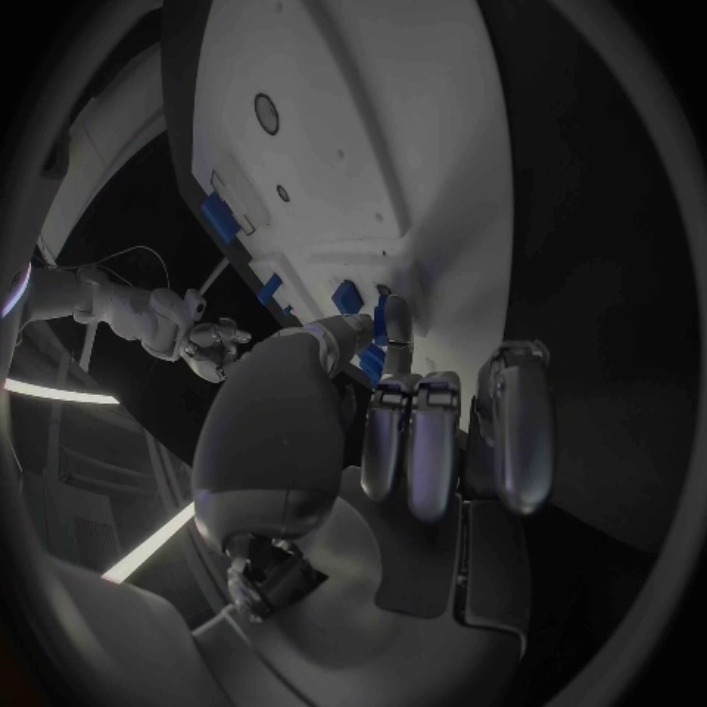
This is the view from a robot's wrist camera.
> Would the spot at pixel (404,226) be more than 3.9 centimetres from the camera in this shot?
yes
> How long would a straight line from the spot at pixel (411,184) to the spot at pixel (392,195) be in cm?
1.0 centimetres
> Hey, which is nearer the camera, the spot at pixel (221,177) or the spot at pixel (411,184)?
the spot at pixel (411,184)
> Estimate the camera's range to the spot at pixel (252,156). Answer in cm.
10.6 centimetres
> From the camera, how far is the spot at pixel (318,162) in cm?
8.3 centimetres
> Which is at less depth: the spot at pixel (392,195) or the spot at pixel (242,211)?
the spot at pixel (392,195)
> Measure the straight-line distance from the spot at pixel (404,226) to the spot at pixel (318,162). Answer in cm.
5.2 centimetres
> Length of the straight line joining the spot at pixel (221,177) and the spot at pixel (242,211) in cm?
3.5 centimetres
